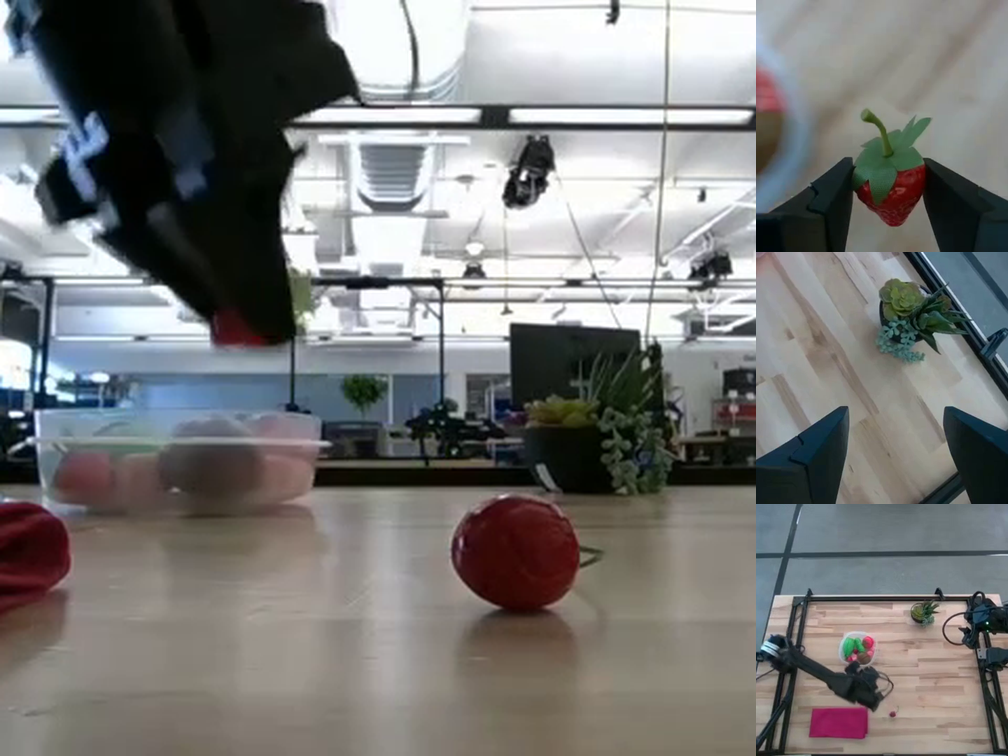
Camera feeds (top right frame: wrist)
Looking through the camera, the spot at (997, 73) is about 24.9 cm away.
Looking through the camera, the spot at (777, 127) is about 17.8 cm away.
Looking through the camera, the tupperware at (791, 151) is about 17.6 cm away.
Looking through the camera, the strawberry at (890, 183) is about 8.7 cm away.
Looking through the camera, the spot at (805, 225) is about 4.4 cm away.
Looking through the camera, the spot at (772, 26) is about 26.3 cm away.
